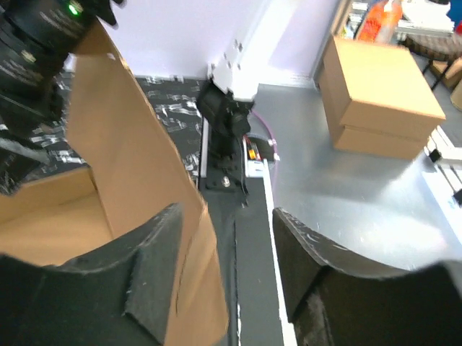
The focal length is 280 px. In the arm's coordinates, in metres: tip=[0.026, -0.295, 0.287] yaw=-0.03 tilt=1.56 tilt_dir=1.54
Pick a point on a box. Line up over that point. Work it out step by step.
Box: at (61, 216)
Spot straight below the gripper: (204, 326)
Gap right in the picture ≈ -0.230 m
Gap up in the picture ≈ 0.144 m
Picture right, in the arm's axes = (cos(yaw), sin(yaw)) = (cos(-0.03), sin(-0.03)) = (1.000, -0.030)
Picture up, in the arm's axes = (-sin(yaw), cos(yaw)) = (0.030, 1.000)
Move = gap right × picture right + gap up × picture up = -0.230 × (1.000, -0.030) + 0.144 × (0.030, 1.000) = (-0.226, 0.151) m
Target = tip + move = (0.026, -0.295) + (-0.226, 0.151) = (-0.200, -0.144) m
Distance to move = √((-0.226)² + 0.151²) = 0.272 m
Lined up already (within 0.02 m)? 0.272 ≥ 0.02, so no
